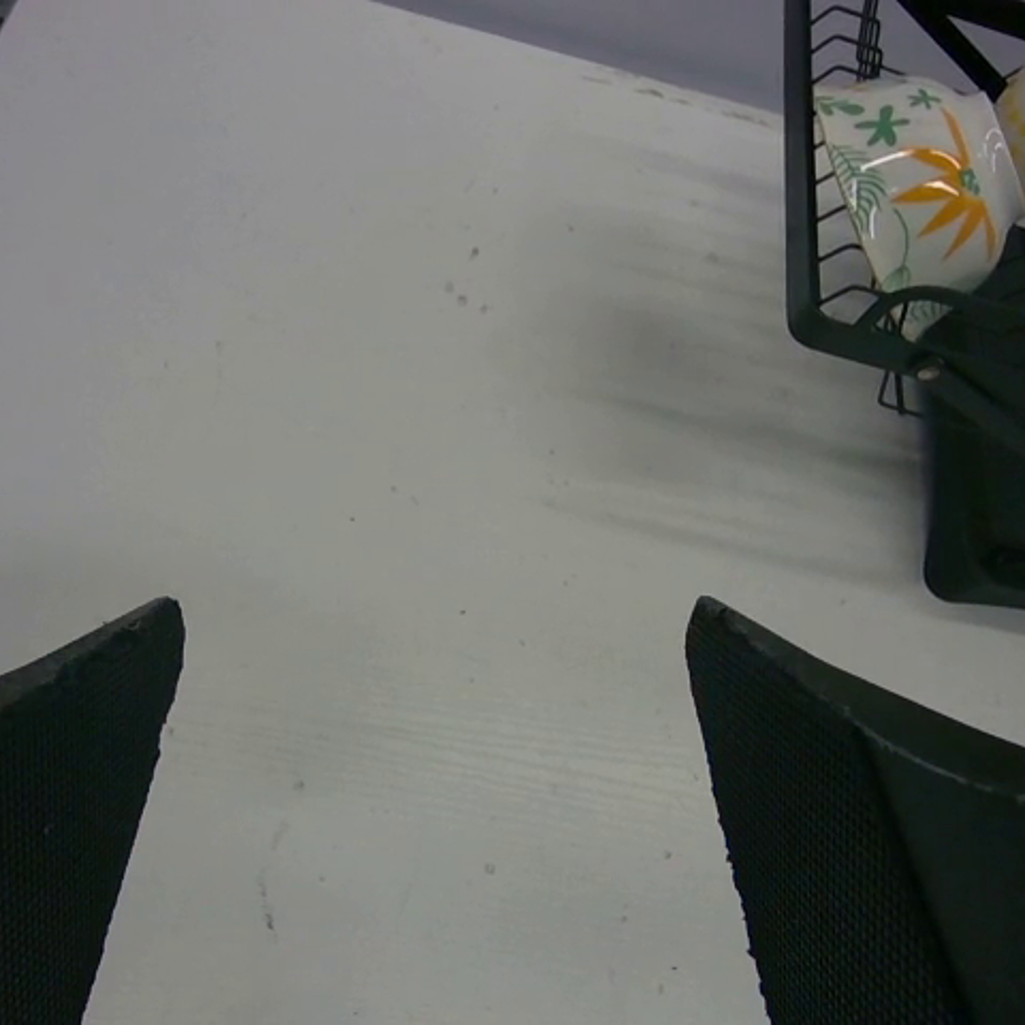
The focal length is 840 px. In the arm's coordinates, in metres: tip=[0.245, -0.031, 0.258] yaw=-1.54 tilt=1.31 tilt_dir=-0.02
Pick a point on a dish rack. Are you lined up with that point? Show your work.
Dish rack: at (1023, 379)
Going straight down, the gripper lands at: (337, 821)
Error right in the image ≈ 0.243 m
Error up in the image ≈ 0.147 m
Image right, in the arm's axes = (cos(yaw), sin(yaw)) = (cos(-1.54), sin(-1.54)) = (0.031, -1.000)
Image up, in the arm's axes = (-sin(yaw), cos(yaw)) = (1.000, 0.031)
Move = error right · image right + error up · image up = 0.243 · (0.031, -1.000) + 0.147 · (1.000, 0.031) = (0.155, -0.238) m
New position = tip + move = (0.245, -0.031) + (0.155, -0.238) = (0.400, -0.269) m
Length of the move = √(0.155² + (-0.238)²) = 0.284 m
Lined up (within 0.02 m)? 0.284 ≥ 0.02, so no
